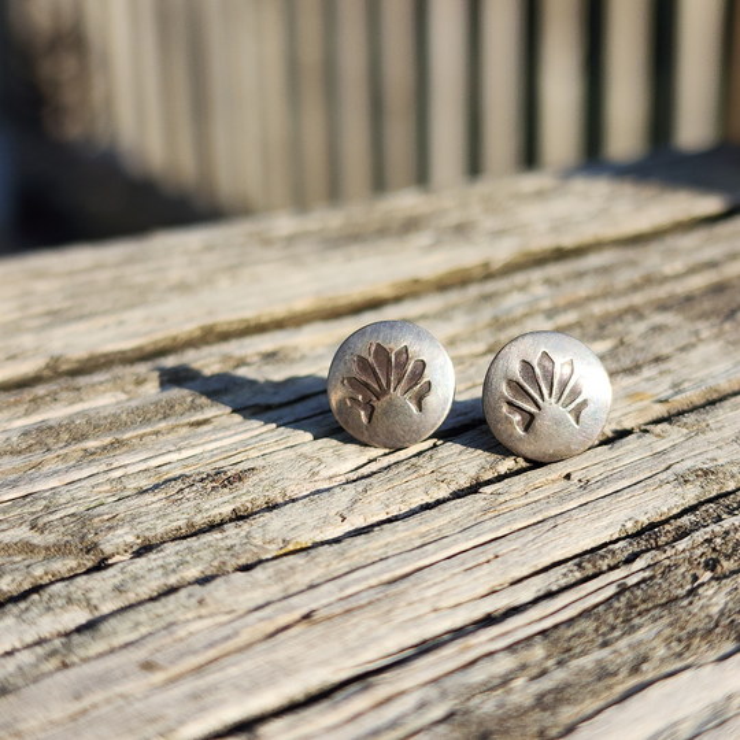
Distance (pixel (33,521), the round silver disc at (547,396)): 4.0 centimetres
d_depth(pixel (721,299), pixel (610,587)): 4.3 centimetres
camera range to the round silver disc at (547,396): 9.6 centimetres
Euclidean distance pixel (721,299) to pixel (129,319): 6.0 centimetres
nearer of pixel (129,319) and pixel (33,521): pixel (33,521)
